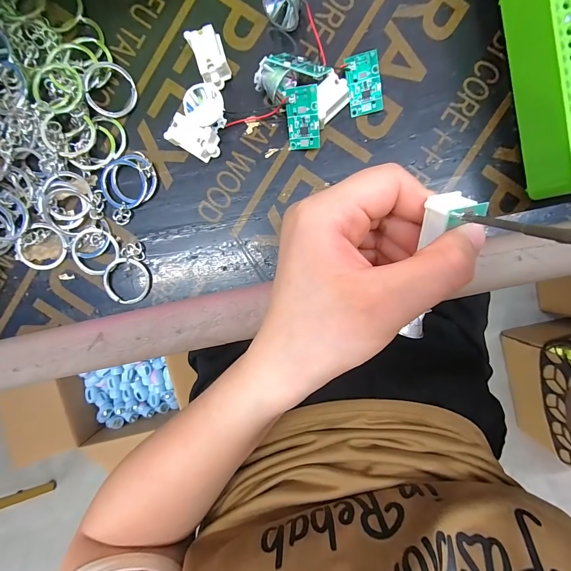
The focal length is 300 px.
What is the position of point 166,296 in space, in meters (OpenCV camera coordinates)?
(-0.078, 0.007, 0.197)

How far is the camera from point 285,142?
0.189m

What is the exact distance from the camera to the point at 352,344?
119 millimetres

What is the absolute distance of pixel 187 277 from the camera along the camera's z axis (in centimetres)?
19.5

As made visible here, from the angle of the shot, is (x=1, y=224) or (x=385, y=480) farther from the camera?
(x=385, y=480)

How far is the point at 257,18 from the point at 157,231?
145mm

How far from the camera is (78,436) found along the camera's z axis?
30.32 inches

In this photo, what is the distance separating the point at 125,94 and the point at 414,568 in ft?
1.029

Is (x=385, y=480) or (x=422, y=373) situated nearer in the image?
(x=385, y=480)

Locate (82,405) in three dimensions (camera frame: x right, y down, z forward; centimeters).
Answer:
(-53.4, 31.5, 78.7)

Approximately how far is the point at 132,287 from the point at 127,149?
88mm

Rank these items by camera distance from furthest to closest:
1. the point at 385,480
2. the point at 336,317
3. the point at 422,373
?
1. the point at 422,373
2. the point at 385,480
3. the point at 336,317

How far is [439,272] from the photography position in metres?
0.111

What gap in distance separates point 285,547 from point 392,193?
21.2 centimetres

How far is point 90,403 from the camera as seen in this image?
82.5cm

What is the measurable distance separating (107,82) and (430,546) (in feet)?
1.074

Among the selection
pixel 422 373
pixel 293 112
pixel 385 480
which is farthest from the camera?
pixel 422 373

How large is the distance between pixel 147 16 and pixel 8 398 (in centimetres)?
100.6

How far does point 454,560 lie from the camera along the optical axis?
0.162 metres

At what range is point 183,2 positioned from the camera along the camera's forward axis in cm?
18.4

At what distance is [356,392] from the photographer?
24.9 centimetres

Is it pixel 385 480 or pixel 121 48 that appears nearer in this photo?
pixel 121 48

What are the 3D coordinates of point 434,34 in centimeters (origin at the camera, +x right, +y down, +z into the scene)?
(9.0, -15.2, 18.1)
